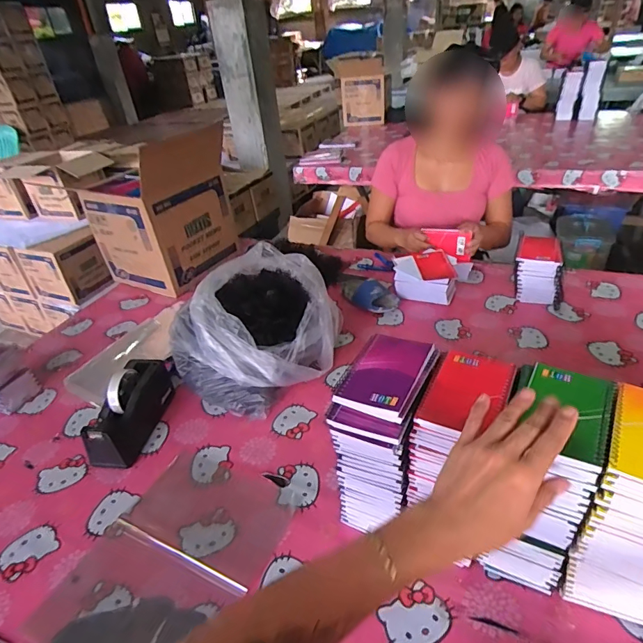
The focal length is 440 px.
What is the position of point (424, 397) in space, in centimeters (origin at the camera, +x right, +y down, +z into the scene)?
(11.9, 8.8, 50.9)

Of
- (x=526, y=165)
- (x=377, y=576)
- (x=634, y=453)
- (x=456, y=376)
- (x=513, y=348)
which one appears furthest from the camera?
(x=526, y=165)

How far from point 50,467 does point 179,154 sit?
2.781 ft

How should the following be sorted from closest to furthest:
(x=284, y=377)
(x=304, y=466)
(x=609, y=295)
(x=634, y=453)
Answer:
(x=634, y=453) < (x=304, y=466) < (x=284, y=377) < (x=609, y=295)

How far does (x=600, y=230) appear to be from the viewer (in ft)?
7.40

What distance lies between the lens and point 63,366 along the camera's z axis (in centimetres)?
110.7

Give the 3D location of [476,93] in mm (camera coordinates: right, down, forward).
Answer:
(426, -626, 1221)

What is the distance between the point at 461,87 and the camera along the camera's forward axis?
1.22m

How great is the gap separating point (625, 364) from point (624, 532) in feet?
1.84

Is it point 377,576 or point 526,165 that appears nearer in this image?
point 377,576

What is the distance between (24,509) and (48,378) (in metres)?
0.38

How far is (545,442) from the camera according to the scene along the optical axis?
387mm

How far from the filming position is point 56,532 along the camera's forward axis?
2.323 feet

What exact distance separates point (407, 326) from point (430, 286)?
12.3cm

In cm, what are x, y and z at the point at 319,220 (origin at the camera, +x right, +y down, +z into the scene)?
(-1.1, -64.6, 285.3)

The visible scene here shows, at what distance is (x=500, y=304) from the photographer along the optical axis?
43.80 inches

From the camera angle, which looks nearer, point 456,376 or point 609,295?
point 456,376

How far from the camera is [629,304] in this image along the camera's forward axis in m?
1.06

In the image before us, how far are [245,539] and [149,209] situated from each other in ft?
2.89

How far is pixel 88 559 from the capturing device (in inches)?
26.14

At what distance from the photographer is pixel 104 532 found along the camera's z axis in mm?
706

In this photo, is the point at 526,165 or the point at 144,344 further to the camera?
the point at 526,165

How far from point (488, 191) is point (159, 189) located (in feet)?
3.16
